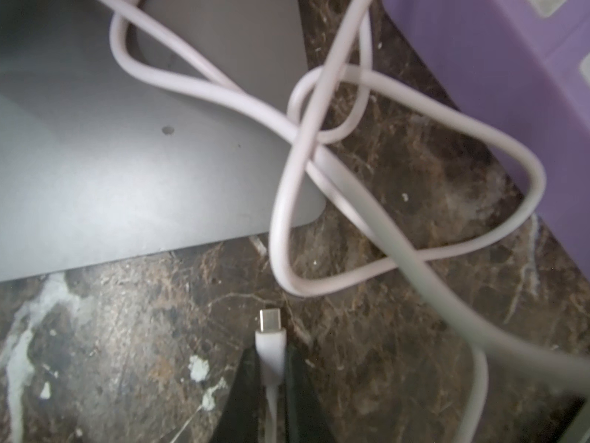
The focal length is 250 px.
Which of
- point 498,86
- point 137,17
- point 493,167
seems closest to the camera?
point 137,17

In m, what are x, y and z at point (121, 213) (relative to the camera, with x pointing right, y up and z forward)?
(-0.058, 0.002, 0.077)

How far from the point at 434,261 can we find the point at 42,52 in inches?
6.27

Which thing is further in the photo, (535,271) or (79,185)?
(535,271)

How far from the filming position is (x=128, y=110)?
77mm

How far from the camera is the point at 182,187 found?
8.0 cm

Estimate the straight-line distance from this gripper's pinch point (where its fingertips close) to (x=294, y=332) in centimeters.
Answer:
1.3

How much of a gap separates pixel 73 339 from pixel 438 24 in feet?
0.564

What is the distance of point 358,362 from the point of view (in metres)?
0.105

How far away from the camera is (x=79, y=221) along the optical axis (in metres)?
0.075

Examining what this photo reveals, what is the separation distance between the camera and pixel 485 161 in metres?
0.113

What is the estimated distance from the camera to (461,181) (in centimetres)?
11.1

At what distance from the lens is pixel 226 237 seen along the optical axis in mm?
83

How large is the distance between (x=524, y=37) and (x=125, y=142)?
0.412ft

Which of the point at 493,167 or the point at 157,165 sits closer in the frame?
the point at 157,165

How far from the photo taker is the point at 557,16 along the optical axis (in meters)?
0.080

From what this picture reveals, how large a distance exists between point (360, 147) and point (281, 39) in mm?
47

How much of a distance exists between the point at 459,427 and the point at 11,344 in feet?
0.595

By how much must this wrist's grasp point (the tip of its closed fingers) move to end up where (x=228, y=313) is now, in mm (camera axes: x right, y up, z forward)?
(-18, 16, 1)

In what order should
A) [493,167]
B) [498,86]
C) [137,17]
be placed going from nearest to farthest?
1. [137,17]
2. [498,86]
3. [493,167]

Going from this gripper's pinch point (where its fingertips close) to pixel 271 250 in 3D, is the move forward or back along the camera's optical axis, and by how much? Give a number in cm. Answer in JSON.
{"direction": "back", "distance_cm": 4.3}

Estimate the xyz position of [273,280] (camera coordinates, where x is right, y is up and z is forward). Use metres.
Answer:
(-0.009, -0.022, 0.098)

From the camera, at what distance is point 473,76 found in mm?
95

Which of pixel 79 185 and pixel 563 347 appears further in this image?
pixel 563 347

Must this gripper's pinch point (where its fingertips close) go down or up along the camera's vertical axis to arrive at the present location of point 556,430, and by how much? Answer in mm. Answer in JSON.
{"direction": "down", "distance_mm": 34}

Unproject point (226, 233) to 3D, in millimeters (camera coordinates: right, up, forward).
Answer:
(-24, -4, 83)
